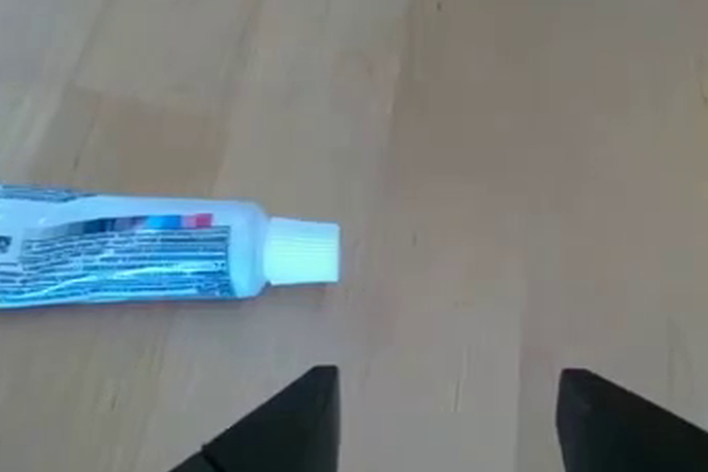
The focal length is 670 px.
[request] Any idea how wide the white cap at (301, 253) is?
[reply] about 0.020 m
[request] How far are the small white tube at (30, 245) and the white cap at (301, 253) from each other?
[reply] about 0.067 m
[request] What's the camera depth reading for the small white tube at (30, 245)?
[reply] about 0.165 m
